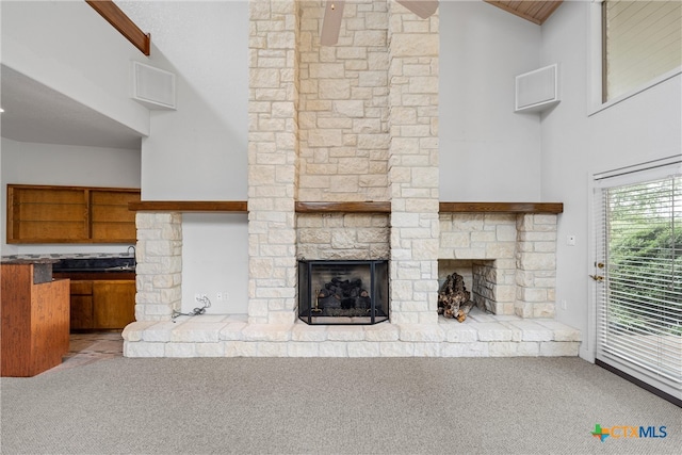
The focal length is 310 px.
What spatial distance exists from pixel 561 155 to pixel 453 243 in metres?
1.44

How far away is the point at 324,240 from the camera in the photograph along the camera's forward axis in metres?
3.38

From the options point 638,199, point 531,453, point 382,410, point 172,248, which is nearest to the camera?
point 531,453

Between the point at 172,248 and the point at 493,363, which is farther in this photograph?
the point at 172,248

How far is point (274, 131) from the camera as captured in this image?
313 cm

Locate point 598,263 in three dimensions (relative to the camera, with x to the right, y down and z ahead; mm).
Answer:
(2317, 326, 2783)

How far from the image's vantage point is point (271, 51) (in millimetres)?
3127

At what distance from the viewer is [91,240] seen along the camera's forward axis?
4.02 meters

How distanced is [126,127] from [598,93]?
464cm

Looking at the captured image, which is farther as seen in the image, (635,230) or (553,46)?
(553,46)

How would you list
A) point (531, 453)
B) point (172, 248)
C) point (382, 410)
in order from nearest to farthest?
1. point (531, 453)
2. point (382, 410)
3. point (172, 248)

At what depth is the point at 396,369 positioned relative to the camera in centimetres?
266

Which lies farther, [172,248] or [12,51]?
[172,248]

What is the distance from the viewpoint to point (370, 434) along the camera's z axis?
1819 millimetres

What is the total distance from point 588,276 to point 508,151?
5.11 ft

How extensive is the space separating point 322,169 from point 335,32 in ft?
5.07

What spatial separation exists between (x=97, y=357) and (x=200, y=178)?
2028 mm

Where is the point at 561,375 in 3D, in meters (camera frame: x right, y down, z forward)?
(1.81, 1.22, 2.54)

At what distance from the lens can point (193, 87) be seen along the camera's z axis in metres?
3.53

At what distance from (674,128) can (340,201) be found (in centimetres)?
259

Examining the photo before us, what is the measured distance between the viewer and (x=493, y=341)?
9.61 ft

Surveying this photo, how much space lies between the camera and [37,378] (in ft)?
8.24

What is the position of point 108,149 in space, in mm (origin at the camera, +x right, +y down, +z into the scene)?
(-3095, -1034, 4109)
